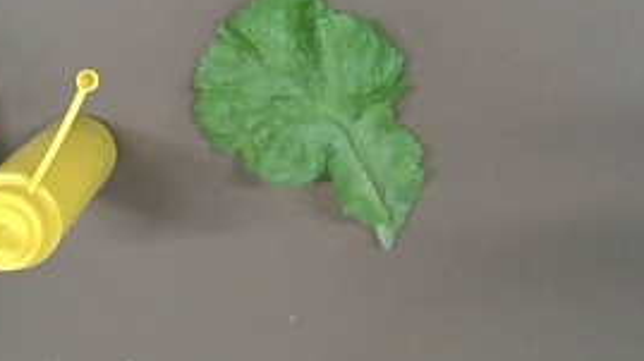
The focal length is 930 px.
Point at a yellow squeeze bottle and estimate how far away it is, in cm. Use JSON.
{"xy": [22, 206], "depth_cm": 41.3}
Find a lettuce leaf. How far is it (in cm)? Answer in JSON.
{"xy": [300, 80], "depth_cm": 54.3}
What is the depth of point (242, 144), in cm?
55.2
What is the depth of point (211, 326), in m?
0.584
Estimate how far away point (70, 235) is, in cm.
57.5
